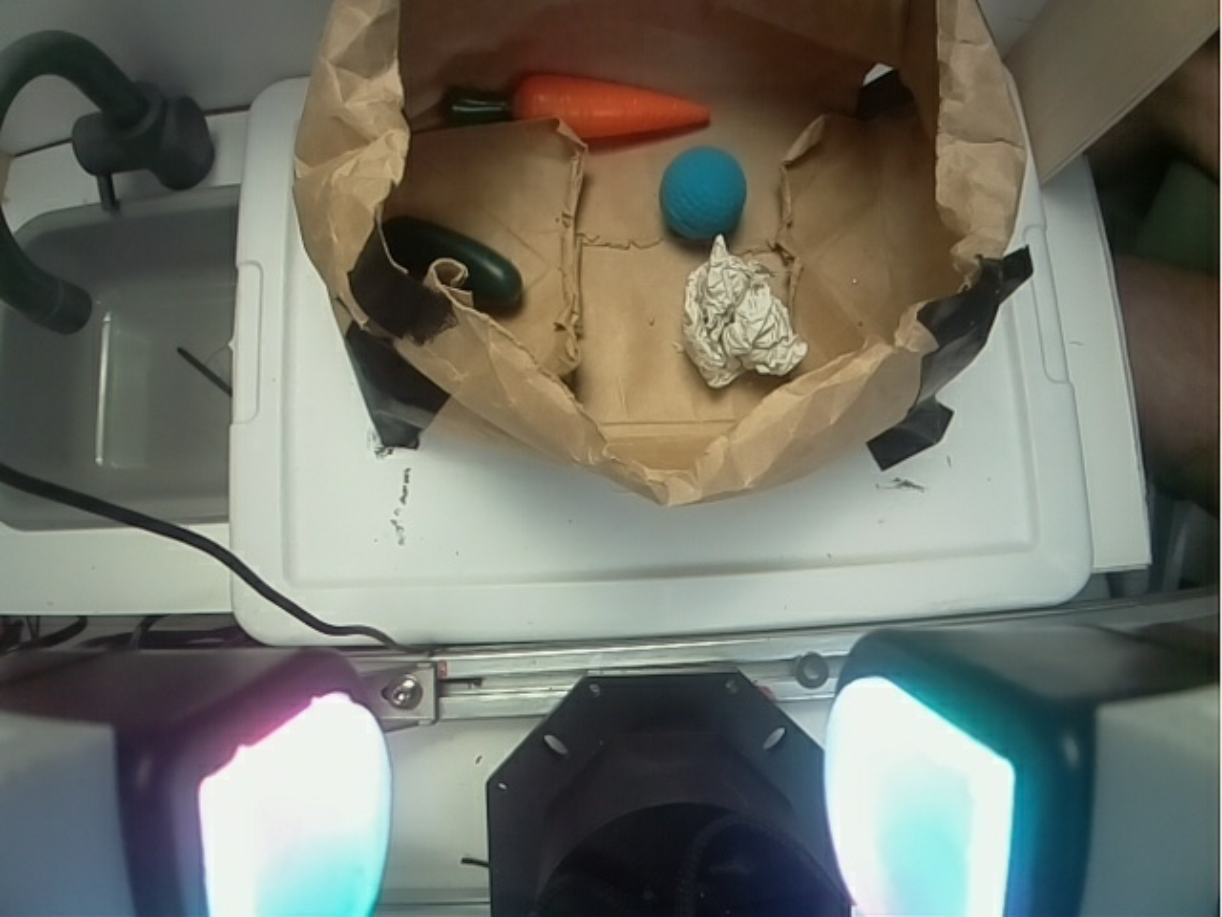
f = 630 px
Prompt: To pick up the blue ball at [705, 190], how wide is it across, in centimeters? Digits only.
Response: 3.8

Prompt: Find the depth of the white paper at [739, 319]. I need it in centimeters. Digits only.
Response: 26.7

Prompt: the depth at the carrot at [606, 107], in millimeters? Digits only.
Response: 295

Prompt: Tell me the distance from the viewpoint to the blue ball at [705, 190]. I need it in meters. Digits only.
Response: 0.275

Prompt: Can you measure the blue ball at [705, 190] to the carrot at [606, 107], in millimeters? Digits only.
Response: 68

